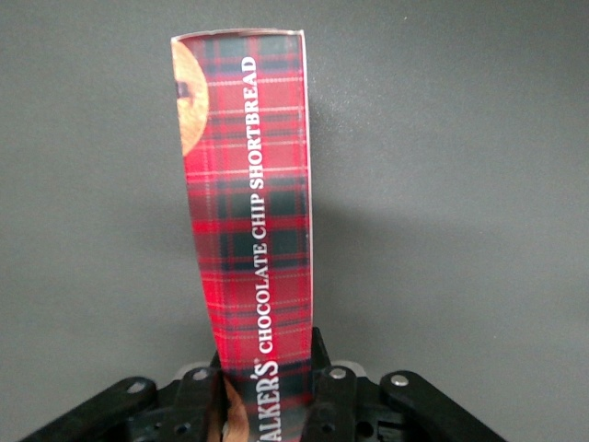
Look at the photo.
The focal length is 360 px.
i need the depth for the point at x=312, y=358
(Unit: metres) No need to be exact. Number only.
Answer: 0.13
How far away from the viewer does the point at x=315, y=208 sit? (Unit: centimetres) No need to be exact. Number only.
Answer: 21
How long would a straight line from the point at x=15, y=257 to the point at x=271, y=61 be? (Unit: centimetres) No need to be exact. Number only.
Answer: 21
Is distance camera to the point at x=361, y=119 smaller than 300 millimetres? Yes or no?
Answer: yes
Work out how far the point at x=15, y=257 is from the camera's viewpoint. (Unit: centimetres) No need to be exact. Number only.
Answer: 22
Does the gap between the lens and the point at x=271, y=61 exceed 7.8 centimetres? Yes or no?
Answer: yes
